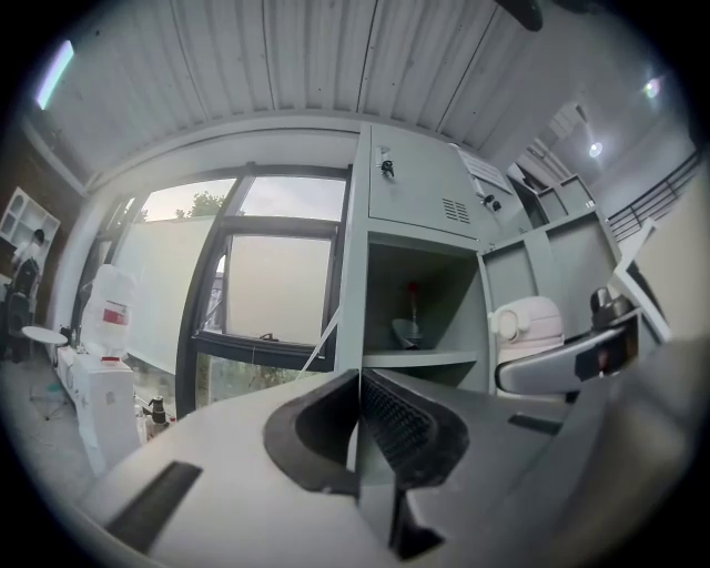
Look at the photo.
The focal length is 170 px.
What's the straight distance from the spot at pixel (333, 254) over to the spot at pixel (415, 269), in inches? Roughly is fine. 27 inches
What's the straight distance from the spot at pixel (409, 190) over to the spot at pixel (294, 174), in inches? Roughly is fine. 54 inches
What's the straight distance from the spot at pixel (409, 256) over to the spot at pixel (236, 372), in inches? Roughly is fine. 49 inches
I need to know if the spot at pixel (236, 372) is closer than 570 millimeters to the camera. No
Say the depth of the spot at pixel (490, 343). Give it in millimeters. 252 millimeters
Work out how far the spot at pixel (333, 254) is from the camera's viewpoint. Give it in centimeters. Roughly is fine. 105 centimeters
